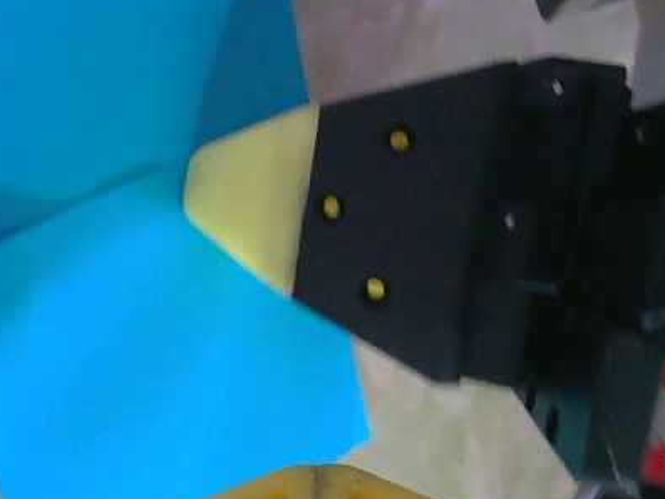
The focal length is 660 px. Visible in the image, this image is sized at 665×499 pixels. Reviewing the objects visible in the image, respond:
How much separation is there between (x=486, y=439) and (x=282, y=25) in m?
0.18

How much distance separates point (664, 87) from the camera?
5.13 inches

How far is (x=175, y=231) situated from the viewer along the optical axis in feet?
0.48

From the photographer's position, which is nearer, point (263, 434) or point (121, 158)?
point (121, 158)

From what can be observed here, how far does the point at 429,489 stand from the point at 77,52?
18.6 centimetres

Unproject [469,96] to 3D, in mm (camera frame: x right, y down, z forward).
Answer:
(24, -27, 116)

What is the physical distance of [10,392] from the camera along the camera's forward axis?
4.91 inches

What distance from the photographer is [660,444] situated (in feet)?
0.33

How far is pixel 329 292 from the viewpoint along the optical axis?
0.401 ft

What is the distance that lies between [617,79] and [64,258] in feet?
0.36

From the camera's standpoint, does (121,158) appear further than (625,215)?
Yes

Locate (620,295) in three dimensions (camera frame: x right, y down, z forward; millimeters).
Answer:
(44, 7, 101)

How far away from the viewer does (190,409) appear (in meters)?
0.16

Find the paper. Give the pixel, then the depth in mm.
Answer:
(109, 322), 138 mm

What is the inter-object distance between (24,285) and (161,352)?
3.6 centimetres

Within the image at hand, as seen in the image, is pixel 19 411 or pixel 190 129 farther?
pixel 190 129

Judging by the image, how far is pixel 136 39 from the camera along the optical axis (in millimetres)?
135

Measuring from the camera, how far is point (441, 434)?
23.8 cm
